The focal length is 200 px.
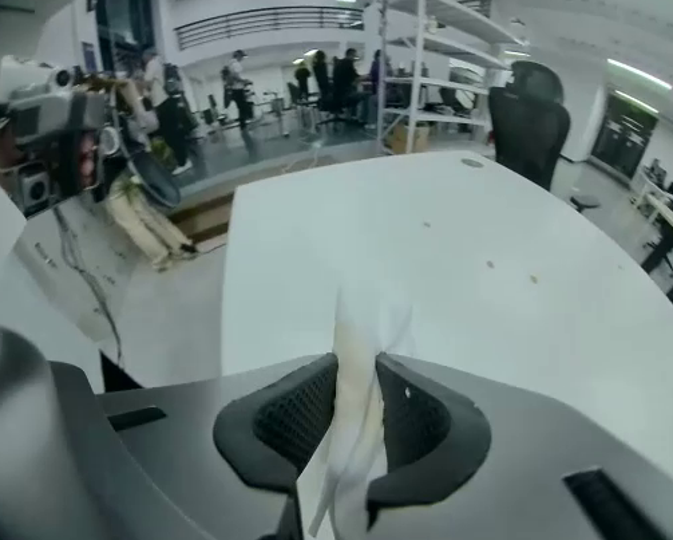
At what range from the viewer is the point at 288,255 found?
0.218 metres

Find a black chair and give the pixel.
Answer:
[526, 117]

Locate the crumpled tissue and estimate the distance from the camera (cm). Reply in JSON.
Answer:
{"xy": [355, 357], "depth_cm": 11.1}

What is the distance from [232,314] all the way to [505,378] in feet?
0.750

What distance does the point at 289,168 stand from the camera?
1947mm

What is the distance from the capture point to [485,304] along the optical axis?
6.04 inches

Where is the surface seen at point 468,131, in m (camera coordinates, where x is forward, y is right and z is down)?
(2.709, 2.340, -2.461)

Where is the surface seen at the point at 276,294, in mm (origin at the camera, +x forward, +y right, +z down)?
(185, -56, 23)

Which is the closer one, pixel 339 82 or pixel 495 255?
pixel 495 255

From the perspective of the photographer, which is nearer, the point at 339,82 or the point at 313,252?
the point at 313,252

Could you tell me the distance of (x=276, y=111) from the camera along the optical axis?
353.3 centimetres

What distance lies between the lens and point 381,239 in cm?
22.2

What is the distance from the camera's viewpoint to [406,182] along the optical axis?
1.027ft

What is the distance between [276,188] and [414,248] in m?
0.259

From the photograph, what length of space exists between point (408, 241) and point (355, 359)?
15.1 cm

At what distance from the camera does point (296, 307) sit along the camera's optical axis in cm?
17.4

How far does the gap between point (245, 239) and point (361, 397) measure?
0.222 metres

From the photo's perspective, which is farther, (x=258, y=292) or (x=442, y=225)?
(x=442, y=225)

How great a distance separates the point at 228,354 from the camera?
149 millimetres
